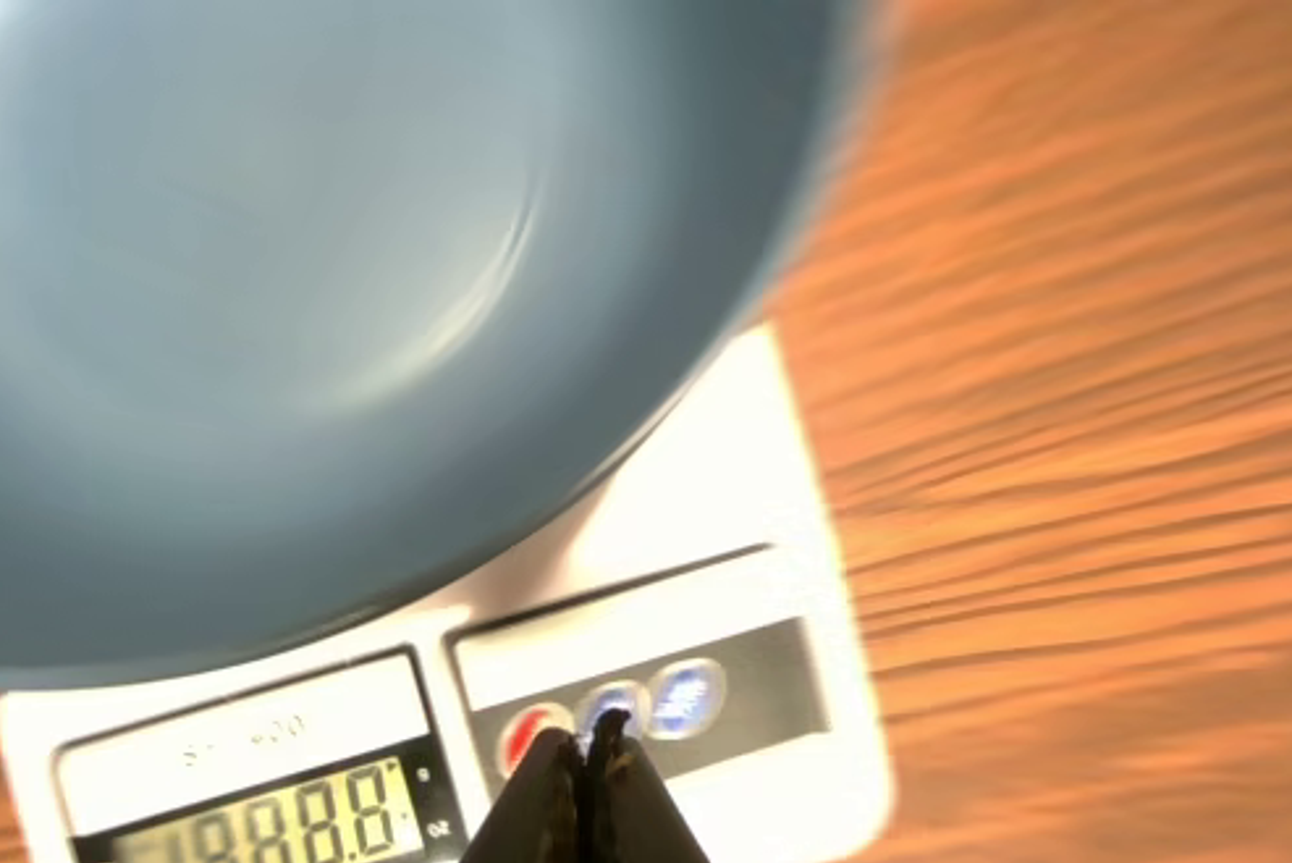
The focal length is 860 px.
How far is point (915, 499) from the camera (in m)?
0.183
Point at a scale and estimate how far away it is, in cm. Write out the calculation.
Location: (255, 798)
Opposite edges: (25, 830), (839, 580)
Apparent span = √((839 − 25)² + (830 − 580)²) = 852 px
Physical span ≈ 15.1 cm
Depth = focal length × physical span ÷ apparent span = 860 × 15.1 ÷ 852 = 15.2 cm
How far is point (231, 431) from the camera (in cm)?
13.2
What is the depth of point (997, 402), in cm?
18.7
